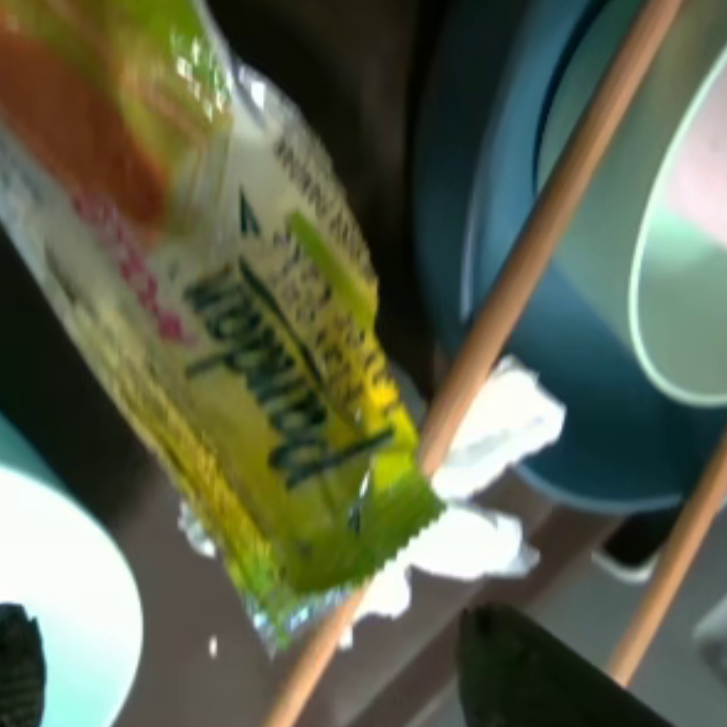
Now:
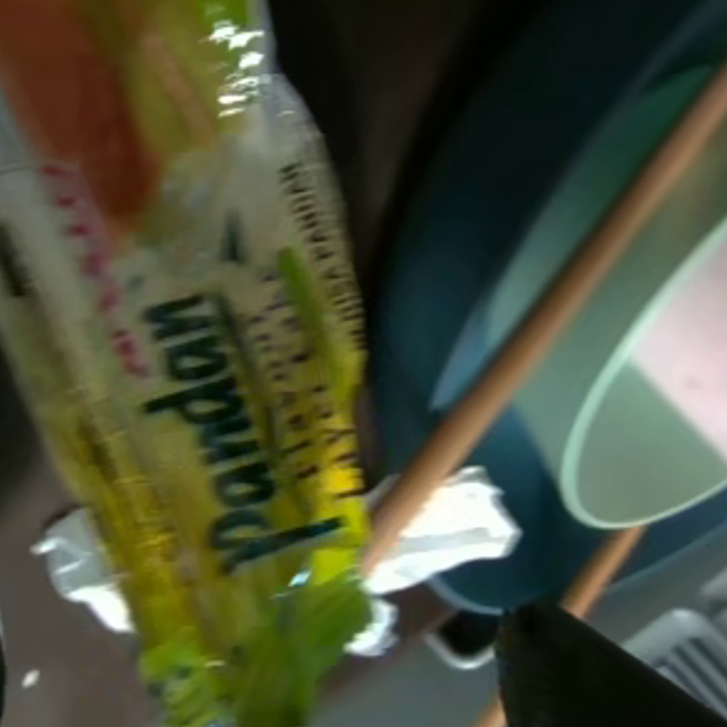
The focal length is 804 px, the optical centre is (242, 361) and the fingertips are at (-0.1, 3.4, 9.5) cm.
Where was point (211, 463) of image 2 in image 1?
[263, 402]
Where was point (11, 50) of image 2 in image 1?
[30, 117]
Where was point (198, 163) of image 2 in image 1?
[198, 162]
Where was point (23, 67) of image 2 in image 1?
[41, 127]
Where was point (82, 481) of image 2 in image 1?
[155, 436]
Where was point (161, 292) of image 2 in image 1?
[194, 273]
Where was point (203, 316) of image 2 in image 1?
[234, 284]
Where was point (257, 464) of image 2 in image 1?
[307, 396]
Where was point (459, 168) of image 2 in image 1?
[440, 100]
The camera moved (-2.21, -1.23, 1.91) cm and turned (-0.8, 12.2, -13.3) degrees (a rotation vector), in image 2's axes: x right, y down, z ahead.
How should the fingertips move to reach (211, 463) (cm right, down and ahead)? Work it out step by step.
Match in image 1: (263, 402)
Lens distortion: small
Without the rotation = (263, 402) rotated by (0.8, -12.2, 13.3) degrees = (83, 375)
Disparity in x = 83 - 211 = -128 px
Pixels from centre = 83 - 242 = -159 px
Depth = (focal length · move right - pixels from centre · move ahead) / disparity = (804 · (-2.21) - (-159) · 1.91) / (-128) = (-1776.84 - (-303.69)) / (-128) = -1473.15 / (-128) = 11.5 cm
Right of the camera = (x - centre x) · depth / focal length = (211 - 242) · 11.5 / 804 = -0.4 cm
Down from the camera = (y - centre y) · depth / focal length = (463 - 361) · 11.5 / 804 = 1.5 cm
Offset = (right, down, depth) - fingertips = (-0.4, 1.5, 11.5) - (-0.1, 3.4, 9.5) = (-0.3, -1.9, 2.0) cm
Between the fingers? no
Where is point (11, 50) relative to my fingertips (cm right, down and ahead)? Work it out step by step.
Match in image 1: (30, 117)
Lens distortion: small
Without the rotation = (30, 117) rotated by (0.8, -12.2, 13.3) degrees = (-96, 19)
Disparity in x = -96 - 11 = -107 px
Pixels from centre = -96 - 242 = -338 px
Depth = (focal length · move right - pixels from centre · move ahead) / disparity = (804 · (-2.21) - (-338) · 1.91) / (-107) = (-1776.84 - (-645.58)) / (-107) = -1131.26 / (-107) = 10.6 cm
Right of the camera = (x - centre x) · depth / focal length = (11 - 242) · 10.6 / 804 = -3.0 cm
Down from the camera = (y - centre y) · depth / focal length = (50 - 361) · 10.6 / 804 = -4.1 cm
Offset = (right, down, depth) - fingertips = (-3.0, -4.1, 10.6) - (-0.1, 3.4, 9.5) = (-2.9, -7.5, 1.1) cm
Between the fingers? no
